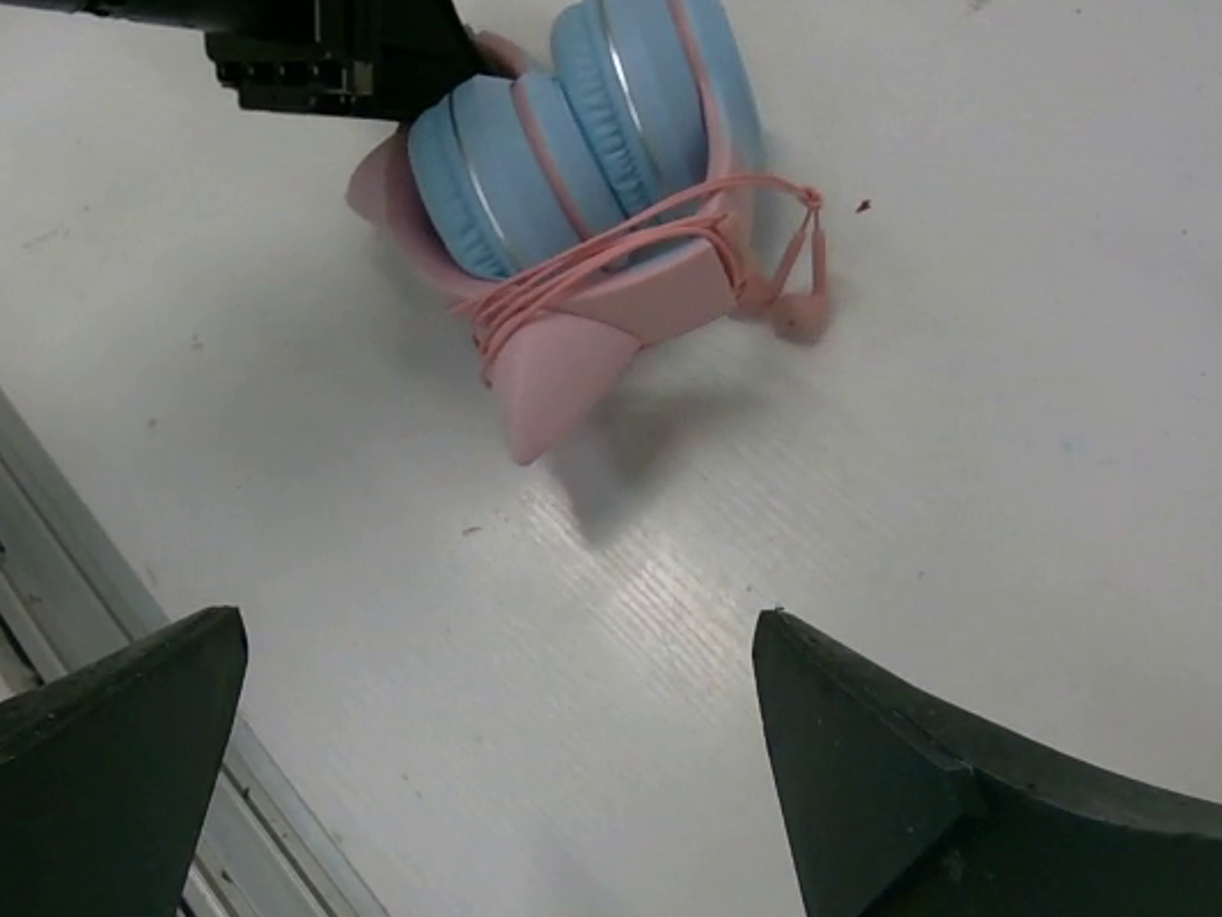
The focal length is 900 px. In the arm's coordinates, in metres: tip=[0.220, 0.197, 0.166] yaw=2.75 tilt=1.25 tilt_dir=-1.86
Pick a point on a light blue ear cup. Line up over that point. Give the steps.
Light blue ear cup: at (624, 65)
Going straight down, the gripper lands at: (657, 741)
Offset right in the image ≈ 0.015 m, ignoring height (the point only appears left of the landing spot because of the viewpoint)
Offset up in the image ≈ 0.187 m
Image right, in the arm's axes = (cos(yaw), sin(yaw)) = (cos(2.75), sin(2.75)) = (-0.924, 0.382)
Image up, in the arm's axes = (-sin(yaw), cos(yaw)) = (-0.382, -0.924)
Move = offset right × image right + offset up × image up = 0.015 × (-0.924, 0.382) + 0.187 × (-0.382, -0.924) = (-0.085, -0.167) m
Goal = tip + move = (0.220, 0.197) + (-0.085, -0.167) = (0.135, 0.030) m
Length of the move = √((-0.085)² + (-0.167)²) = 0.187 m
Lined up already (within 0.02 m)? 0.187 ≥ 0.02, so no
